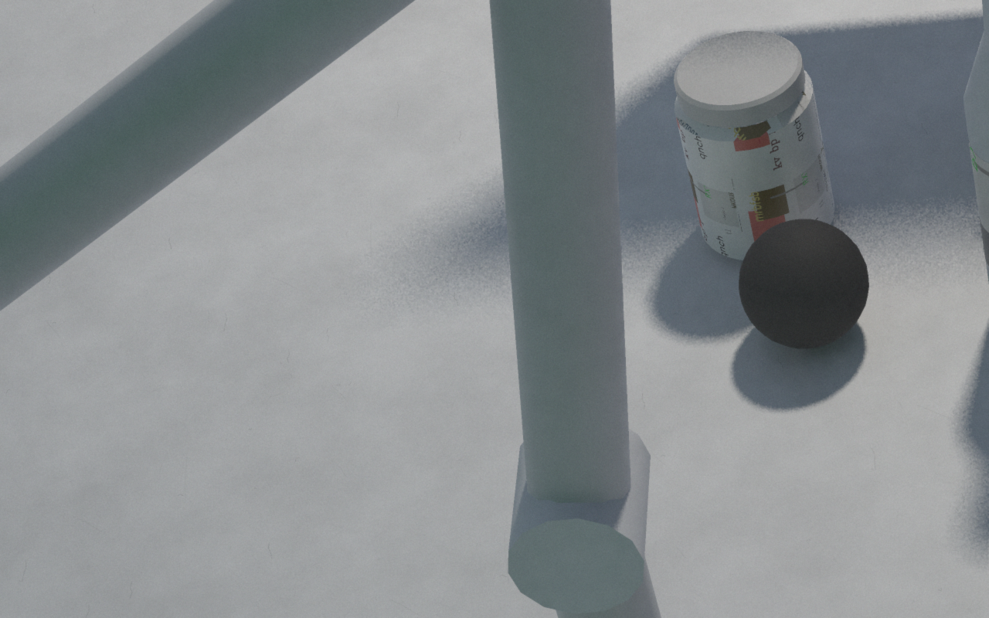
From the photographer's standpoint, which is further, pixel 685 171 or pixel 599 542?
pixel 685 171

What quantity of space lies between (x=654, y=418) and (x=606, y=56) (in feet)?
1.517

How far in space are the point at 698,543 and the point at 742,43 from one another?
28.1cm

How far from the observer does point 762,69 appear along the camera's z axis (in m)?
1.432

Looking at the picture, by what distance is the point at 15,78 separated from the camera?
1.789m

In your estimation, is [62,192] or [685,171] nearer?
[62,192]

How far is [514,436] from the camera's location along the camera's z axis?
142.5 cm

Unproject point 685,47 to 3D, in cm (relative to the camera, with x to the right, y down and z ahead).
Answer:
(11.5, -15.7, 165.0)

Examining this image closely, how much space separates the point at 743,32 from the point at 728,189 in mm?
85

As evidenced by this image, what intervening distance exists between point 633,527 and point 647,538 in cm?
23.8

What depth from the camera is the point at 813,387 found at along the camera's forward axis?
140.3 cm

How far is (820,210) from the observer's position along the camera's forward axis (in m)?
1.473

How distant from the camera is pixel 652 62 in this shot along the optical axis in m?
1.646

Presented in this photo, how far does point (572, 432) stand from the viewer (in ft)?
3.547

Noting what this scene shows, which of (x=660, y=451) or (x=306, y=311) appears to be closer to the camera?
(x=660, y=451)

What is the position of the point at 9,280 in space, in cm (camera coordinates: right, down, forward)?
(-18.0, -1.1, 102.1)

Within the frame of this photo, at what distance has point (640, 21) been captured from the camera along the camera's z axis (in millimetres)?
1681

